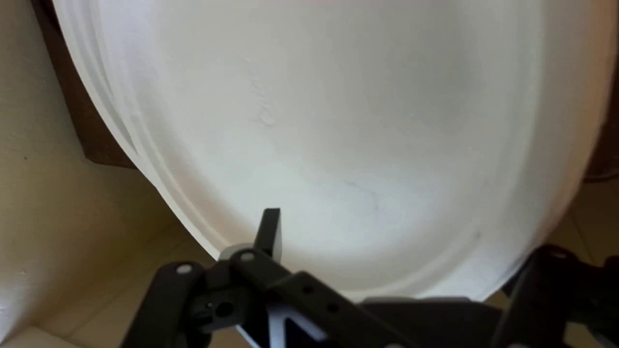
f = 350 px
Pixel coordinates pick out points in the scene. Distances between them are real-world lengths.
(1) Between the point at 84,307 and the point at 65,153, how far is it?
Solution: 159 mm
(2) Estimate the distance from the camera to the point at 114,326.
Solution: 347 mm
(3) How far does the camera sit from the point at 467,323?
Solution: 88 mm
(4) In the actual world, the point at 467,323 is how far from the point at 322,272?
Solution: 121 mm
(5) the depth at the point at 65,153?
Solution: 342 mm
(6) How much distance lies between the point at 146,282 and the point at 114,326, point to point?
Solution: 62 mm
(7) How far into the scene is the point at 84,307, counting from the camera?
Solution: 367 mm
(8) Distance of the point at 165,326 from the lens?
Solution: 85 mm
